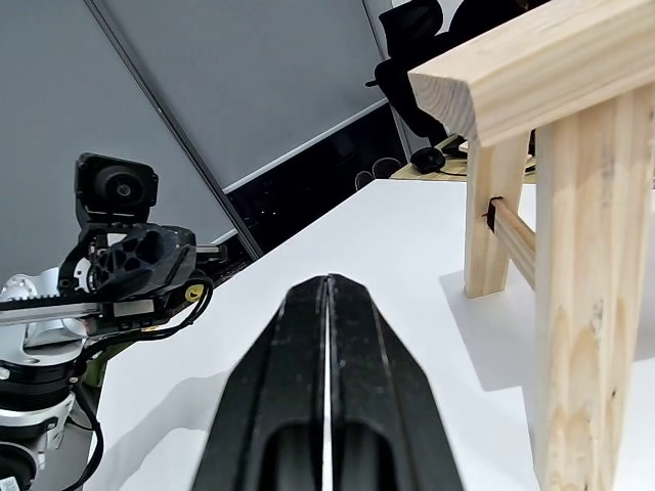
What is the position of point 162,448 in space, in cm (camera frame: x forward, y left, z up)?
(36.3, 19.2, -21.4)

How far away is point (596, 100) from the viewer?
0.293 ft

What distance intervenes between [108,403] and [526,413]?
0.57 m

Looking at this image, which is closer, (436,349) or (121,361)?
(436,349)

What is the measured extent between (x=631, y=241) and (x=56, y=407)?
0.39 metres

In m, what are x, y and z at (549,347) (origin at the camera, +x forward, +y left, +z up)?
(0.139, -0.099, -0.037)

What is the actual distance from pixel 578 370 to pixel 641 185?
3.17 inches

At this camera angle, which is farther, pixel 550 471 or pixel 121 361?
pixel 121 361

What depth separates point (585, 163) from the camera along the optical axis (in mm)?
107

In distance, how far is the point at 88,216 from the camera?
23.5 cm

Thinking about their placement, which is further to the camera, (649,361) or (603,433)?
(649,361)

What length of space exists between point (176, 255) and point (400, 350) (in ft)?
0.46

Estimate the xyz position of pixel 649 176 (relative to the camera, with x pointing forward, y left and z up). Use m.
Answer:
(0.108, -0.114, 0.031)

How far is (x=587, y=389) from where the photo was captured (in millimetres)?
141

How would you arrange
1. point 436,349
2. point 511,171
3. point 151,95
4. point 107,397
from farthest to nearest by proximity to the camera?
1. point 151,95
2. point 107,397
3. point 436,349
4. point 511,171

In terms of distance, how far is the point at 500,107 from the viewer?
0.303ft

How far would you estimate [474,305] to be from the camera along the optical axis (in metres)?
0.33

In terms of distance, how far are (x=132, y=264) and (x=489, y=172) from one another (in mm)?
262

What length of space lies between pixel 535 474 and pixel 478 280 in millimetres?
174

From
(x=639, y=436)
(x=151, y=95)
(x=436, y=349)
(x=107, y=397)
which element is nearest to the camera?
(x=639, y=436)

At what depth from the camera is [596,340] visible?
0.13 metres

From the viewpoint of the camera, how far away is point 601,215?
0.372 feet

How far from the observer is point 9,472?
0.23 meters
